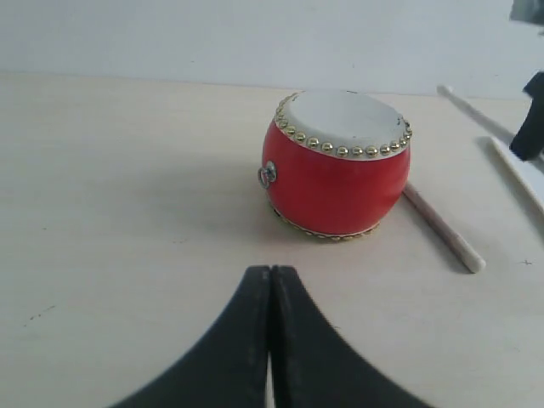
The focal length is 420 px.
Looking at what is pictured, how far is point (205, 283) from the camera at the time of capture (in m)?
0.344

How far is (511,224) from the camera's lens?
0.453 meters

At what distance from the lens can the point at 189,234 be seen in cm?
38.9

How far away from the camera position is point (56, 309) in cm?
31.0

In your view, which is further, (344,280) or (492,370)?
(344,280)

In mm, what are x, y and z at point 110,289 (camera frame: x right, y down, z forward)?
(-125, 82, 329)

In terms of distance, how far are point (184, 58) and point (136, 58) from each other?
72 mm

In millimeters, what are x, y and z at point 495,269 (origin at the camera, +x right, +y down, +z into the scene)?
(210, 79, 393)

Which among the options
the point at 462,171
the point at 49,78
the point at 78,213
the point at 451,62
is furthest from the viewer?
the point at 451,62

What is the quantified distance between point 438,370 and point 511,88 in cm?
61.5

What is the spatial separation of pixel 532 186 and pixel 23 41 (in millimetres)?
719

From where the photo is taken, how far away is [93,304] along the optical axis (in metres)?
0.317

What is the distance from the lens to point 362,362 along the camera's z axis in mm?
73

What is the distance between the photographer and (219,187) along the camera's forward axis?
454 millimetres

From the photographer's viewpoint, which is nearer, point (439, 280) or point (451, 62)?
point (439, 280)

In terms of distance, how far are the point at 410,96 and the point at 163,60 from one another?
41.6 centimetres

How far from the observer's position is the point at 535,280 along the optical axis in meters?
0.386

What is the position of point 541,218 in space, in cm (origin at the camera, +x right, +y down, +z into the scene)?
(30.1, 3.6, 46.8)

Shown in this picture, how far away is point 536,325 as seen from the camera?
1.129 ft

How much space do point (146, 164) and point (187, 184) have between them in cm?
6.1

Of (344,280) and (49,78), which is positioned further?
(49,78)

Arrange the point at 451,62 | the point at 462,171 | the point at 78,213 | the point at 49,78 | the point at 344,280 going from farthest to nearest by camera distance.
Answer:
the point at 451,62, the point at 49,78, the point at 462,171, the point at 78,213, the point at 344,280

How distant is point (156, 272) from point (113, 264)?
0.037 metres
